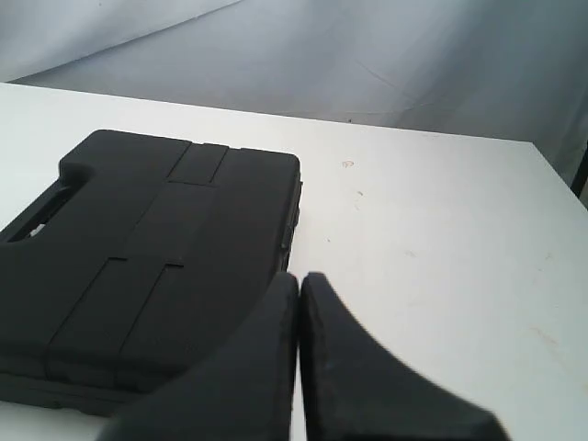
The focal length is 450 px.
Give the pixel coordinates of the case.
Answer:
(148, 249)

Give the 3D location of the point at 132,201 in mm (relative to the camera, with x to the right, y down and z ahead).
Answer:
(-127, -1, 359)

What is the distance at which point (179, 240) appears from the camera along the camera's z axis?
1.067ft

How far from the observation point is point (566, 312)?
1.258 ft

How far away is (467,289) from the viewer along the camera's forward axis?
1.292 ft

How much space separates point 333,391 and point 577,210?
567 mm

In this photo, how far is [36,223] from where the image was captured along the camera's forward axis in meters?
0.343

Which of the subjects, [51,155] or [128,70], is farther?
[128,70]

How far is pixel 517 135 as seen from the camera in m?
1.002

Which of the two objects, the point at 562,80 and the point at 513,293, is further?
the point at 562,80

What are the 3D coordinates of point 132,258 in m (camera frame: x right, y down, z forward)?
(-0.107, 0.037, 0.303)

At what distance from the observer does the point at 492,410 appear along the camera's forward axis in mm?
300

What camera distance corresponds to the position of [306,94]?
0.976 m

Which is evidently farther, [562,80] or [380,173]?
[562,80]

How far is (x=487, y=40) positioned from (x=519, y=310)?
0.688 metres

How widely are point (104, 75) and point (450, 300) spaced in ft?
2.844

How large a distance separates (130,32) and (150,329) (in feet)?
2.669

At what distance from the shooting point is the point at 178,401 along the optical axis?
0.061m
